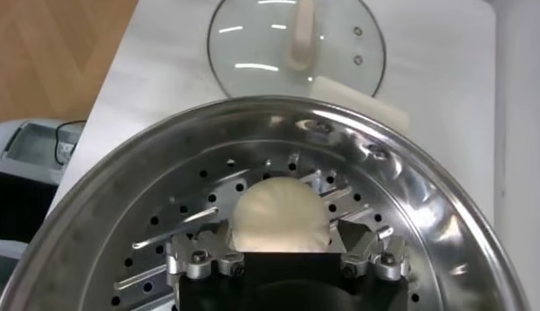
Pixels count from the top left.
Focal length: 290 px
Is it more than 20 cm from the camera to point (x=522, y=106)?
yes
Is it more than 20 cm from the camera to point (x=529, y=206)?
yes
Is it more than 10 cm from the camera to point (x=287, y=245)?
yes
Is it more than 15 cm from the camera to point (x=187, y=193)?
yes
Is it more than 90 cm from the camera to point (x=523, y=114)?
no
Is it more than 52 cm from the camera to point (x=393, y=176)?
no
